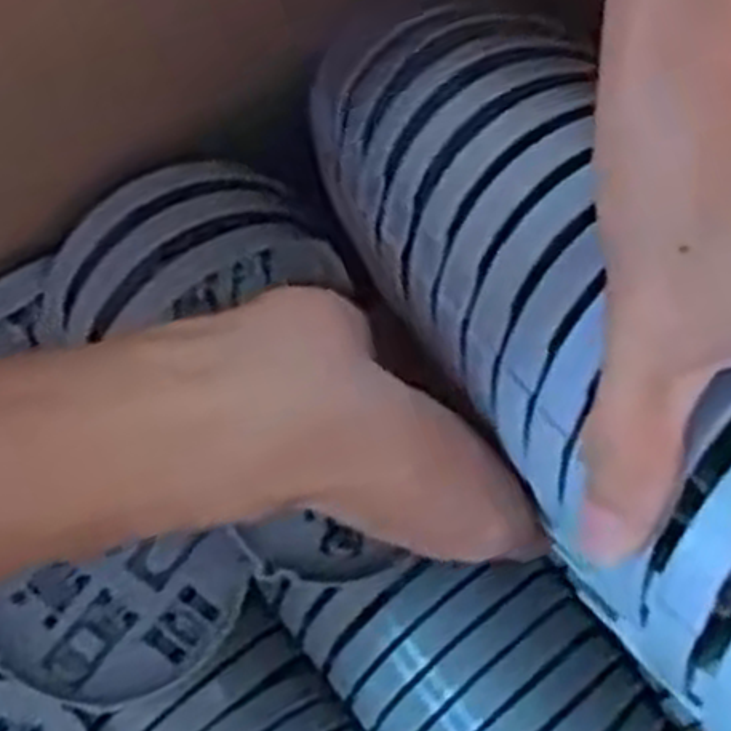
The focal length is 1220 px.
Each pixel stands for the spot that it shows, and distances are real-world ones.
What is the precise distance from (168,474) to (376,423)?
0.175 ft

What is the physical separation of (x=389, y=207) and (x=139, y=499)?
115 millimetres

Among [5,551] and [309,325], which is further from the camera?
[309,325]

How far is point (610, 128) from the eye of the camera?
0.239 metres

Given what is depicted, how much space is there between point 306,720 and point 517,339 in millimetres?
279

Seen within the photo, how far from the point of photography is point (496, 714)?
0.507m

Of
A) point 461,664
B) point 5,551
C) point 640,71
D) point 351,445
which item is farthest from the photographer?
point 461,664

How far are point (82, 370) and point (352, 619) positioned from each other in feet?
0.859

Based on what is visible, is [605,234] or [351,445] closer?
[605,234]

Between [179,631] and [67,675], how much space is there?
0.044 m

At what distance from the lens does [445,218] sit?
33.5cm

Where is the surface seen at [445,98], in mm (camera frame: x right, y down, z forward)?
(23, -77, 347)

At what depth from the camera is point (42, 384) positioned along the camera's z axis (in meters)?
0.290

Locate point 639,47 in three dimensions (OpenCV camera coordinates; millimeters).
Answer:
(52, -61, 225)

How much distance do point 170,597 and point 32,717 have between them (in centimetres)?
7.0

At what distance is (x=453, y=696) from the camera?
0.514 meters

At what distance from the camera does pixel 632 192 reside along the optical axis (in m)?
0.238

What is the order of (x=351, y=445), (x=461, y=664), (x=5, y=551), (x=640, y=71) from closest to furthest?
(x=640, y=71), (x=5, y=551), (x=351, y=445), (x=461, y=664)

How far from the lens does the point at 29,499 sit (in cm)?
28.3

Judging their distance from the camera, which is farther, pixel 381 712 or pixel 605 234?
pixel 381 712

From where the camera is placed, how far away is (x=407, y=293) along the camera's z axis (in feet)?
1.170

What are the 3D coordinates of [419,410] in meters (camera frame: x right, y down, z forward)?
(0.015, 0.012, 0.324)

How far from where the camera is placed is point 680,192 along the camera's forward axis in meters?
0.230
